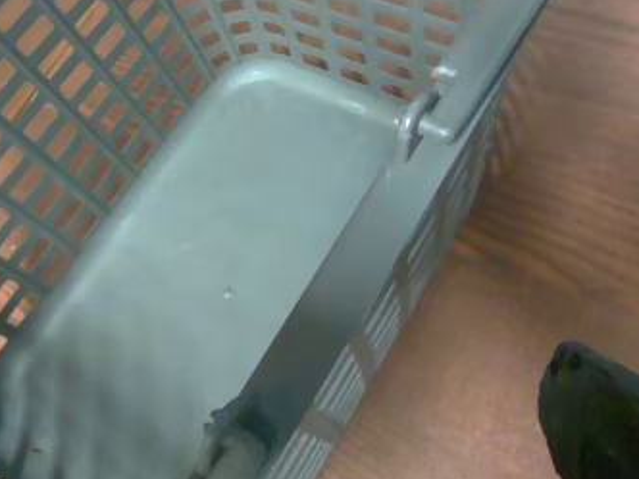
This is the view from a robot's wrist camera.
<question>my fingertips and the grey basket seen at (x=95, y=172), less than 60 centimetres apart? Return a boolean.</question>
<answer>true</answer>
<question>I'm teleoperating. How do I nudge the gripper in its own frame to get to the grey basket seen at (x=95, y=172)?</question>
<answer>left by 11.2 centimetres / down by 14.5 centimetres / forward by 34.5 centimetres</answer>
